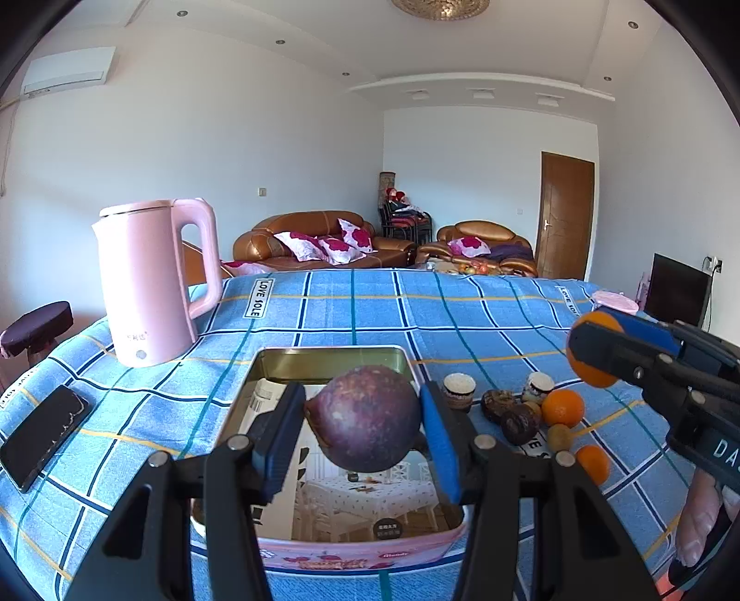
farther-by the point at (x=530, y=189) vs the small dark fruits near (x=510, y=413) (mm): 3126
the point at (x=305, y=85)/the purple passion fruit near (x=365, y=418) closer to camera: purple passion fruit near (x=365, y=418)
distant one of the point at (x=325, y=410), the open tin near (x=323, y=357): open tin near (x=323, y=357)
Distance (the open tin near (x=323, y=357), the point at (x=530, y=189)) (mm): 4409
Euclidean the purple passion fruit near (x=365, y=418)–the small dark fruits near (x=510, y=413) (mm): 177
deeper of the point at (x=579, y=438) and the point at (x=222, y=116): point at (x=222, y=116)
